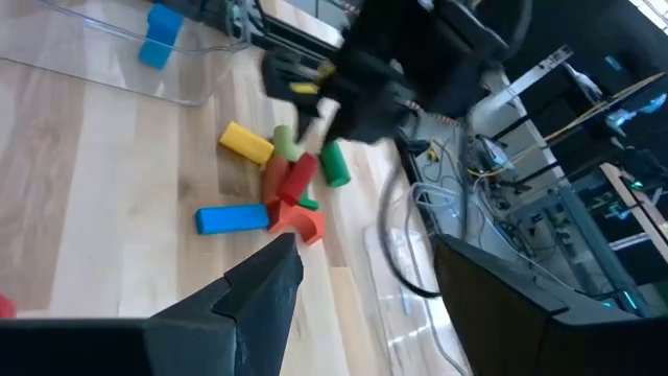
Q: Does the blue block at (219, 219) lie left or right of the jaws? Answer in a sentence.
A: The blue block at (219, 219) lies to the gripper's left.
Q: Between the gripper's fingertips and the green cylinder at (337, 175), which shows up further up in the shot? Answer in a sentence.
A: The green cylinder at (337, 175) is further up in the shot.
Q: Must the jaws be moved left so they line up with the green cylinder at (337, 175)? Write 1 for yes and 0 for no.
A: 1
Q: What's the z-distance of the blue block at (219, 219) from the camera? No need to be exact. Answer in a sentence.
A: The depth of the blue block at (219, 219) is 0.35 m.
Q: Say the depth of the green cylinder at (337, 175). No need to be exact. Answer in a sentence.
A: In this image, the depth of the green cylinder at (337, 175) is roughly 0.48 m.
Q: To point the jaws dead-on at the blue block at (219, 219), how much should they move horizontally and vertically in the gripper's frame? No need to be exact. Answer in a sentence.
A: The in-plane displacement from the gripper axis to the blue block at (219, 219) amounts to 0.13 m left and 0.09 m down.
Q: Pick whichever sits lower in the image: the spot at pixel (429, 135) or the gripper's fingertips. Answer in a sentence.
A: In the image, the gripper's fingertips appear lower than the spot at pixel (429, 135).
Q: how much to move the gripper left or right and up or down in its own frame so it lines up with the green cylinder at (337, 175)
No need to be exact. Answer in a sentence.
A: The in-plane displacement from the gripper axis to the green cylinder at (337, 175) amounts to 0.01 m left and 0.09 m down.
